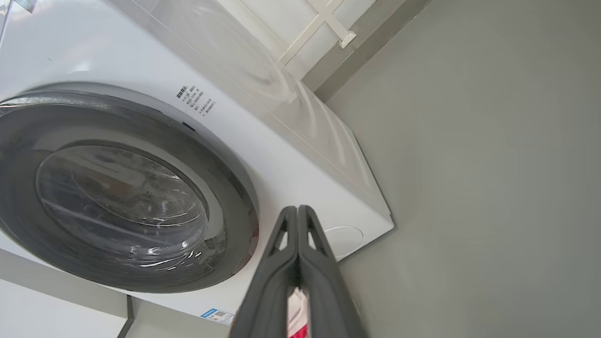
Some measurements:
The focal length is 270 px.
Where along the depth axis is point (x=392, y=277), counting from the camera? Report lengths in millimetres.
542 mm
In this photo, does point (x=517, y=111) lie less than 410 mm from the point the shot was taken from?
No
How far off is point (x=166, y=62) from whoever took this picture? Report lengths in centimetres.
34.1 cm
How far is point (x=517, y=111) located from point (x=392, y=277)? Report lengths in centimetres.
39.8 cm
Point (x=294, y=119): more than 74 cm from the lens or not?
No
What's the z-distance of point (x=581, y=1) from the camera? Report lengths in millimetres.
536 mm
